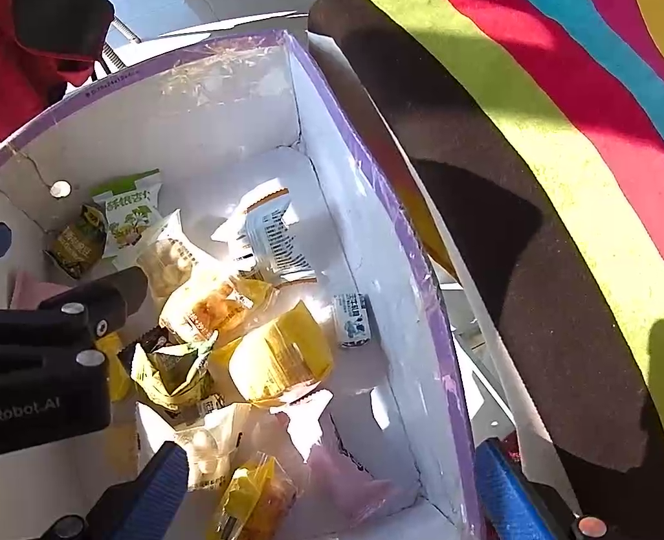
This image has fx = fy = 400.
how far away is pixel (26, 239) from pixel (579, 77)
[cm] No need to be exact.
They're about 40 cm apart.
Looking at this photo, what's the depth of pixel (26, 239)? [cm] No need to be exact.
Its depth is about 26 cm.
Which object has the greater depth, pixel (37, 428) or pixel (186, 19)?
That would be pixel (186, 19).
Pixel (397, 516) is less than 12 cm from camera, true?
Nope
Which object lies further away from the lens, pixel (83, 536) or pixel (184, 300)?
Pixel (184, 300) is the farther one.
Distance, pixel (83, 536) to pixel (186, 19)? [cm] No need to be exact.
157 cm
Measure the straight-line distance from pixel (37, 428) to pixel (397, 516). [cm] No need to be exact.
21 cm
